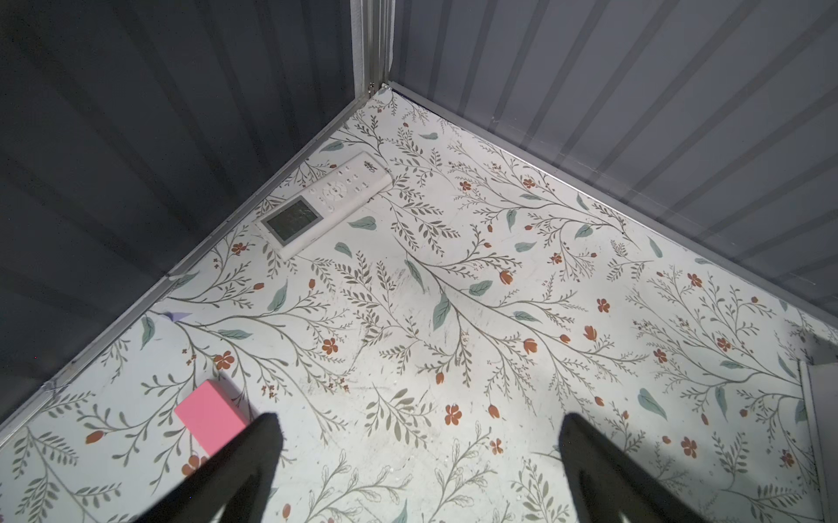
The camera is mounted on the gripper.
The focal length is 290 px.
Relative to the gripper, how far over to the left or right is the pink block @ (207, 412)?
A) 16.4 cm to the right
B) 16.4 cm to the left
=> B
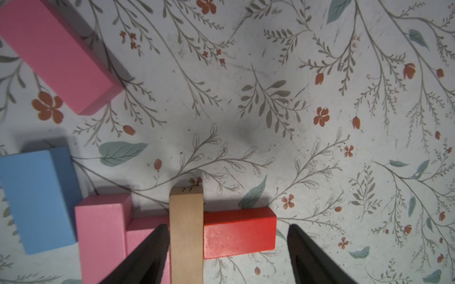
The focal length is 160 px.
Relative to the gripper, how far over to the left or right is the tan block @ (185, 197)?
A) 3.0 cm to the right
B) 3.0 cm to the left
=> B
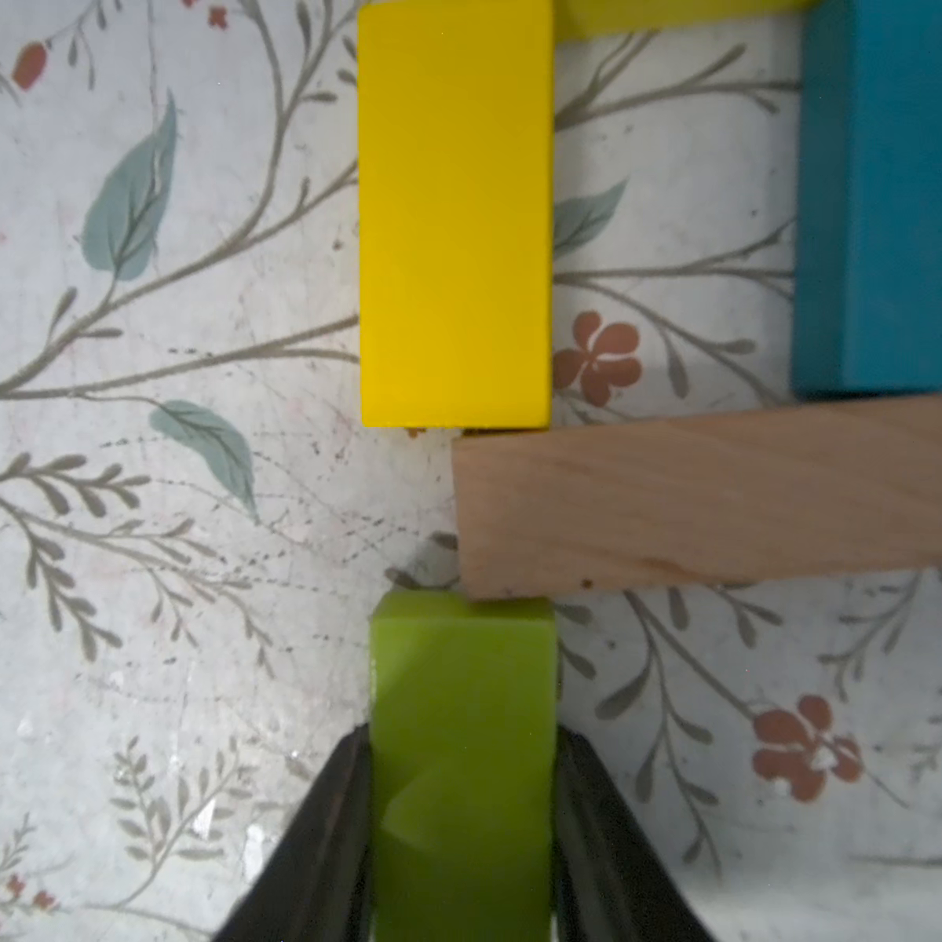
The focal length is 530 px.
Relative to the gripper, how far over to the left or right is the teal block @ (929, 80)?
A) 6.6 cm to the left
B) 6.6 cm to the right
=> B
